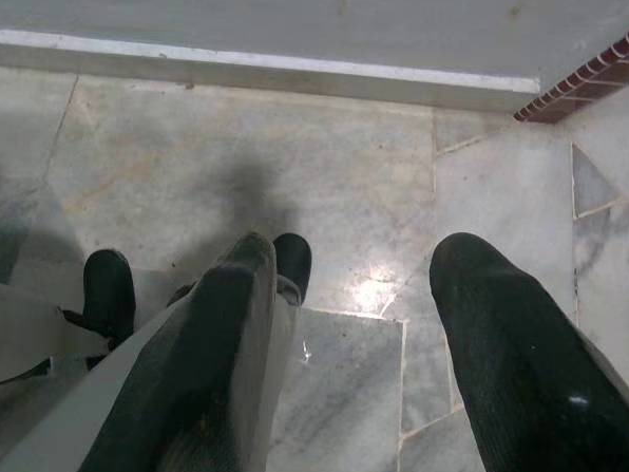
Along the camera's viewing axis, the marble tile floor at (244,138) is 66 cm out.
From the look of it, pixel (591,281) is 65 cm from the camera.
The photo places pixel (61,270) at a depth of 66 cm.
